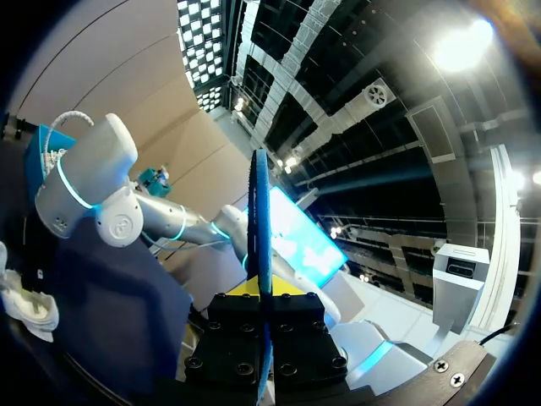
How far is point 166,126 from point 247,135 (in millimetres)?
6098

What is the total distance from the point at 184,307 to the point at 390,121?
465.3 centimetres

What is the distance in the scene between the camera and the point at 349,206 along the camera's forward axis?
20.342 feet

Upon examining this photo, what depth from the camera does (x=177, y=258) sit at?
6.572 feet

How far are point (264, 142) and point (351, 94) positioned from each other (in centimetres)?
466.3

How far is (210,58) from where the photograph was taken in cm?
458.4

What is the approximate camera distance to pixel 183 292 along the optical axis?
34.75 inches

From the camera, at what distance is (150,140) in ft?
6.934

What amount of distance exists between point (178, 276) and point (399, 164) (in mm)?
5066

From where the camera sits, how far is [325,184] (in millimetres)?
6478

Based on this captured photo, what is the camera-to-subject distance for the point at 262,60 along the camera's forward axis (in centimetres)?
412.4

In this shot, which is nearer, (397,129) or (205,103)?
(397,129)

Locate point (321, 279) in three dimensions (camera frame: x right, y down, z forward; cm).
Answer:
(47.0, 64.4, 145.6)

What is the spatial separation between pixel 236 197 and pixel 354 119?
3.451 metres

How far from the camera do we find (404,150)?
3.156 meters

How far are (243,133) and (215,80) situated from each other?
288.5 cm

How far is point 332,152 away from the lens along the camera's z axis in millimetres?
5249

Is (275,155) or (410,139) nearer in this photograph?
(410,139)

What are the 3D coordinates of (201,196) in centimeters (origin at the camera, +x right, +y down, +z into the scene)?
(-85.8, -13.5, 217.3)

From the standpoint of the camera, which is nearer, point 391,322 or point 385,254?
point 391,322

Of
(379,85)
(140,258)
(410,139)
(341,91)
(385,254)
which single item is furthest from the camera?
(385,254)

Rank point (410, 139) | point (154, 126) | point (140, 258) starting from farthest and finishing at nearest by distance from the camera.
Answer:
point (410, 139)
point (154, 126)
point (140, 258)

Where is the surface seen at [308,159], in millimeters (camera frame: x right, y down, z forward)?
(1456, -1771, 6366)
